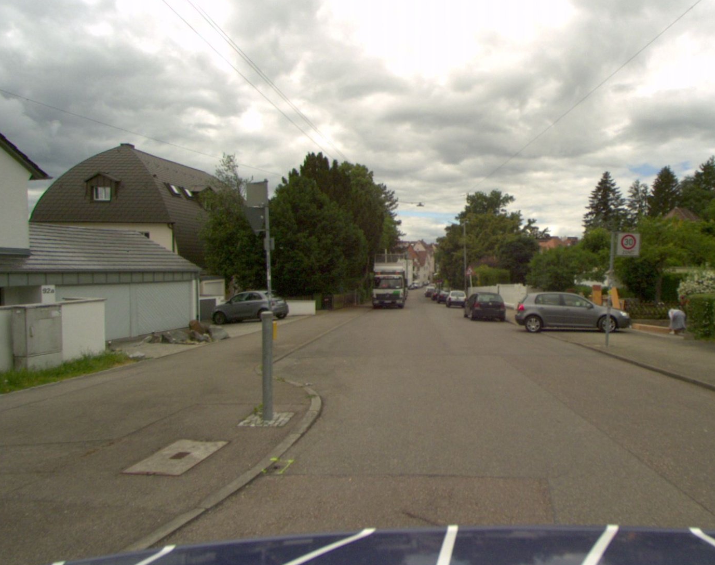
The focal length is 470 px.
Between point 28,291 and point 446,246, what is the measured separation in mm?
49688

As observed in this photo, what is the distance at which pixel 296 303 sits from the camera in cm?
2643

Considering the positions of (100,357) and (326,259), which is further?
(326,259)

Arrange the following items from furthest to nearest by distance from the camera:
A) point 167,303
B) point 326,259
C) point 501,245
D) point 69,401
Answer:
1. point 501,245
2. point 326,259
3. point 167,303
4. point 69,401

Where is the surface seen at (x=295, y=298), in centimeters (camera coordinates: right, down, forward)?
(-340, 100, 3056)

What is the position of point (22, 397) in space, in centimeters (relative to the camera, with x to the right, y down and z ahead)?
(-475, 170, 811)

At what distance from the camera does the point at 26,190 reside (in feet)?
58.4

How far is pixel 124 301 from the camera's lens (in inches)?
792

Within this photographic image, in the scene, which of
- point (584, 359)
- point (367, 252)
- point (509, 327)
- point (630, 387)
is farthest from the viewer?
point (367, 252)

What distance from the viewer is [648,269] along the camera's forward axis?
2465cm

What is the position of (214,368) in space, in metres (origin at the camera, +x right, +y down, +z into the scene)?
(-2.68, 1.72, 10.20)

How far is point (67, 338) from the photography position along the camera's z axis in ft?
34.6

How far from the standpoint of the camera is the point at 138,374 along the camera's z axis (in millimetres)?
9868

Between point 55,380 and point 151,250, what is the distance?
51.0 feet

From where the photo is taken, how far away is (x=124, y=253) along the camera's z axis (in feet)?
72.1

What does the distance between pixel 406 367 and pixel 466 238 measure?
47.3 metres

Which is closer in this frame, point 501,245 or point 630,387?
point 630,387

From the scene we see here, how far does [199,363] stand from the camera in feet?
35.7

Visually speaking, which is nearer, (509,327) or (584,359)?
(584,359)

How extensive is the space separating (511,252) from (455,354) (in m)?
36.5

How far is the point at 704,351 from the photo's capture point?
10300 millimetres

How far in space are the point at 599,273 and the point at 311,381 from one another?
22.2 meters

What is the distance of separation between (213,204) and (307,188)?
547 cm
